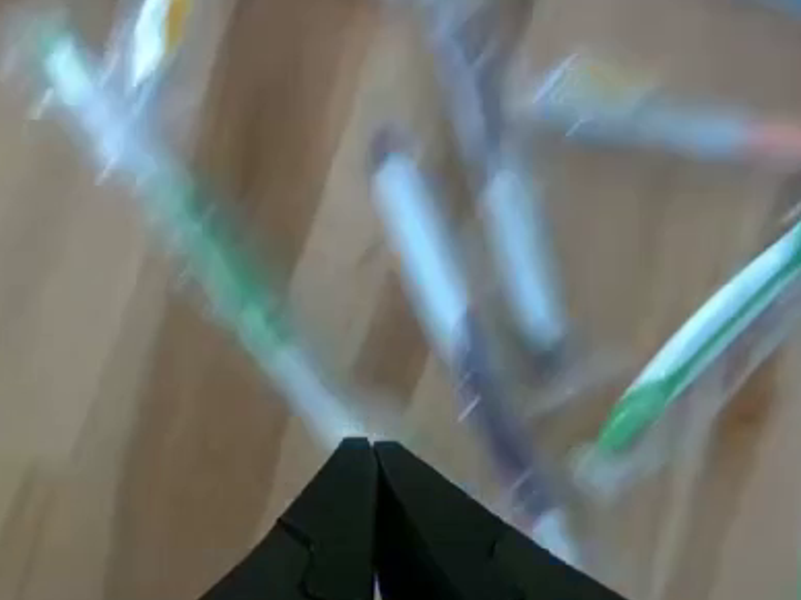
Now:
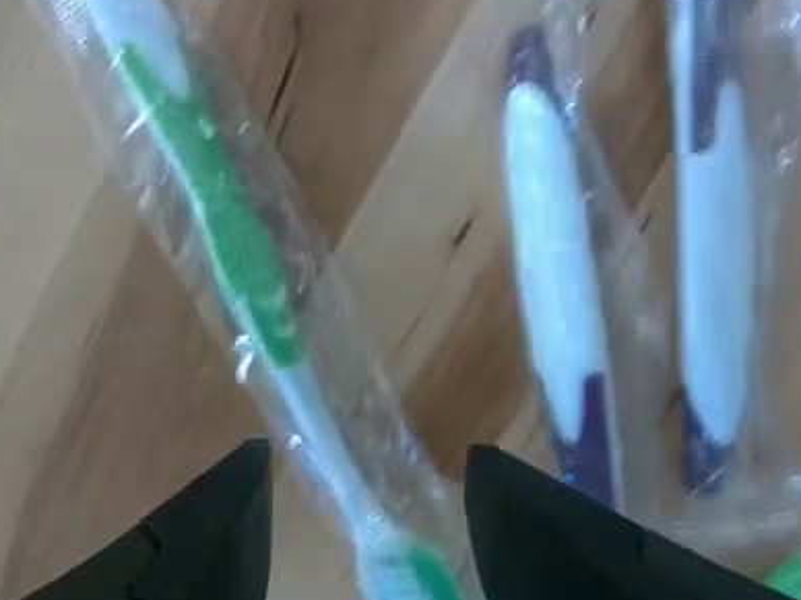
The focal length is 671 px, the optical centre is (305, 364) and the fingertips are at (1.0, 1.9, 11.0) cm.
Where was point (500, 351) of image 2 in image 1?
[406, 325]
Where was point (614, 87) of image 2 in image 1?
[439, 156]
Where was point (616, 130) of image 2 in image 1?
[446, 175]
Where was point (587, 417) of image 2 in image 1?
[472, 335]
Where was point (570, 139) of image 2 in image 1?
[421, 183]
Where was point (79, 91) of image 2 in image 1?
[123, 205]
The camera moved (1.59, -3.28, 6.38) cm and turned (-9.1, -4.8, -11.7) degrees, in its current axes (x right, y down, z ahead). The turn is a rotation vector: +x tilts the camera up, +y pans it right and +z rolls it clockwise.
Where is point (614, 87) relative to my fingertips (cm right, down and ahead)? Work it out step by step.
In image 1: (439, 156)
Lens distortion: small
With the camera's turn undone = (439, 156) rotated by (9.1, 4.8, 11.7) degrees = (564, 67)
Shift in x = 564 − 614 = -50 px
Pixels from centre = 564 − 305 = 259 px
Depth = (focal length × move right − pixels from centre × move ahead) ÷ shift = (671 × 1.59 − 259 × 6.38) ÷ (-50) = (1066.89 − 1652.42) ÷ (-50) = -585.53 ÷ (-50) = 11.7 cm
Right of the camera = (x − centre x) × depth ÷ focal length = (614 − 305) × 11.7 ÷ 671 = 5.4 cm
Down from the camera = (y − centre y) × depth ÷ focal length = (87 − 364) × 11.7 ÷ 671 = -4.8 cm
Offset = (right, down, depth) − fingertips = (5.4, -4.8, 11.7) − (1.0, 1.9, 11.0) = (4.4, -6.7, 0.7) cm
Would closing now pinch that exact spot? no
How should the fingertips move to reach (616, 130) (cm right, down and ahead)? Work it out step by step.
In image 1: (446, 175)
Lens distortion: small
With the camera's turn undone = (446, 175) rotated by (9.1, 4.8, 11.7) degrees = (566, 90)
Shift in x = 566 − 616 = -50 px
Pixels from centre = 566 − 305 = 261 px
Depth = (focal length × move right − pixels from centre × move ahead) ÷ shift = (671 × 1.59 − 261 × 6.38) ÷ (-50) = (1066.89 − 1665.18) ÷ (-50) = -598.29 ÷ (-50) = 12.0 cm
Right of the camera = (x − centre x) × depth ÷ focal length = (616 − 305) × 12.0 ÷ 671 = 5.6 cm
Down from the camera = (y − centre y) × depth ÷ focal length = (130 − 364) × 12.0 ÷ 671 = -4.2 cm
Offset = (right, down, depth) − fingertips = (5.6, -4.2, 12.0) − (1.0, 1.9, 11.0) = (4.6, -6.1, 1.0) cm
Would closing now pinch that exact spot? no
